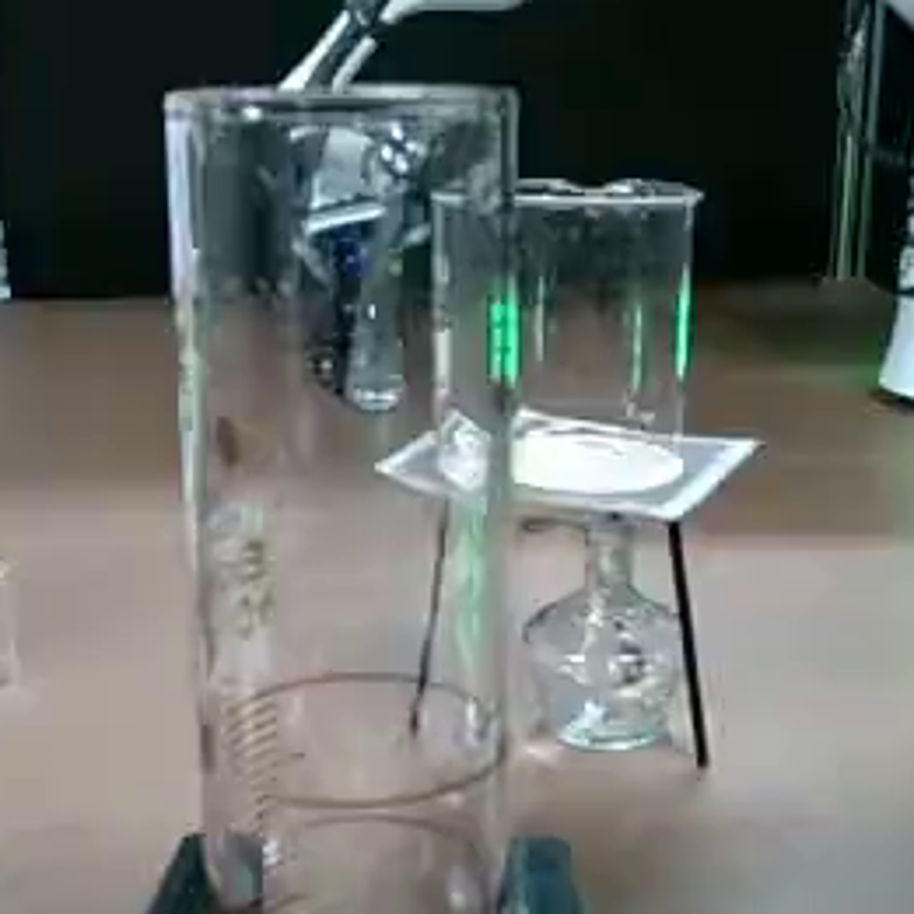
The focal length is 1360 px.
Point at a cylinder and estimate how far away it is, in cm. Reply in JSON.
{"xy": [348, 306], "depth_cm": 11.8}
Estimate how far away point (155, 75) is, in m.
1.65
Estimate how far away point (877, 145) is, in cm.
173.9
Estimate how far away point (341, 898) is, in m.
0.13
